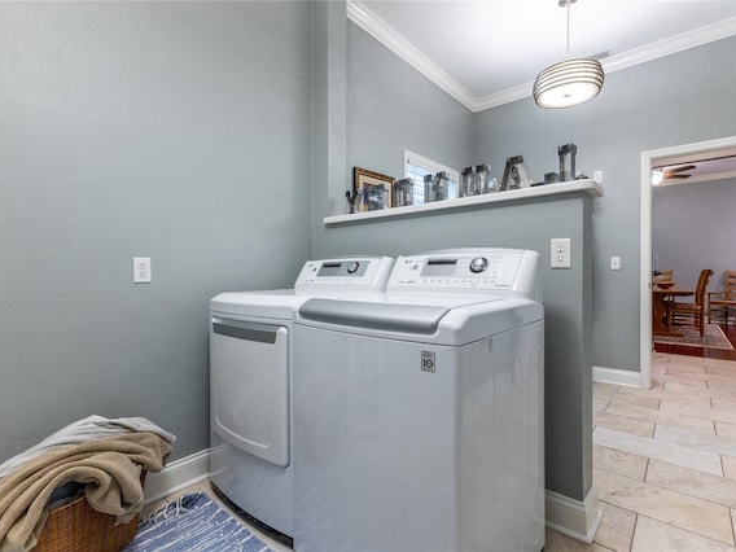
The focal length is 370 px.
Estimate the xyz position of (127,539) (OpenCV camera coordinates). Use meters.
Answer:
(-0.89, 0.97, 1.37)

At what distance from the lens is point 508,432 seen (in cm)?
110

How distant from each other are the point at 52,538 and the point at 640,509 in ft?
7.20

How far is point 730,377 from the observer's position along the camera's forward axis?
339cm

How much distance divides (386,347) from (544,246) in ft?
2.81

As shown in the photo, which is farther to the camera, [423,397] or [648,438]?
[648,438]

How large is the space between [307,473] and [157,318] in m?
1.02

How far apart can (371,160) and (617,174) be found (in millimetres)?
2250

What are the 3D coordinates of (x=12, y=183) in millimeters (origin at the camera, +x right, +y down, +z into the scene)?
(-1291, -337, 1349)

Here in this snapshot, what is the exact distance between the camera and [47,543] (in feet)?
3.71

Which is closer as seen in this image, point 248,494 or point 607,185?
point 248,494

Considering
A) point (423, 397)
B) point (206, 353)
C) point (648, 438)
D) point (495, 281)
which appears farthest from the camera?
point (648, 438)

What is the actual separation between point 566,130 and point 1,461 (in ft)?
14.8

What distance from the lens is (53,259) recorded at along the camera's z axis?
4.72ft

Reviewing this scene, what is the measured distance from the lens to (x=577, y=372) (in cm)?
142

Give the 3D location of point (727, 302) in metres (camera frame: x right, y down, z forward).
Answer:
(6.08, 0.45, 6.28)

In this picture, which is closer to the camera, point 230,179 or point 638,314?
point 230,179

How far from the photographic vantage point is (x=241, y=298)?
1.58 m

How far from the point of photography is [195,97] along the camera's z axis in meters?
1.87

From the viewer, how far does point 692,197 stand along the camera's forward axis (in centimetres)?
737

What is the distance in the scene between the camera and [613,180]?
3357mm

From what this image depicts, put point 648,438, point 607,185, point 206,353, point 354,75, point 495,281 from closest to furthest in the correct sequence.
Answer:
point 495,281 → point 206,353 → point 648,438 → point 354,75 → point 607,185

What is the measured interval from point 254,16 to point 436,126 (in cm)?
211
